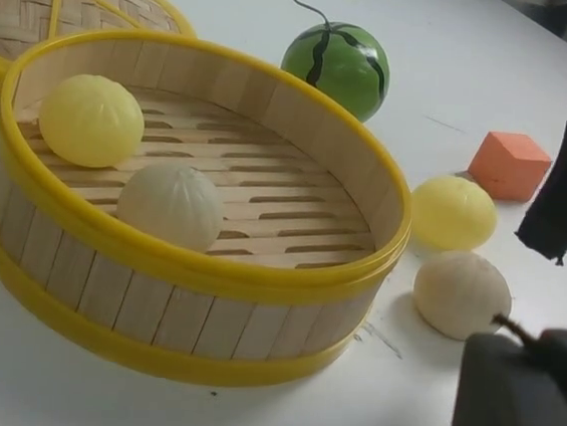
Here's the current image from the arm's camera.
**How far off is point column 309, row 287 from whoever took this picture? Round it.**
16 in, roughly.

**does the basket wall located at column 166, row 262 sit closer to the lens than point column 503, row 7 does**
Yes

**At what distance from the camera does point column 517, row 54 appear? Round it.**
About 37 in.

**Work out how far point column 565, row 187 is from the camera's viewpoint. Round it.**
The depth is 18 in.

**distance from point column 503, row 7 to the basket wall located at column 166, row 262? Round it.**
They're about 32 in apart.

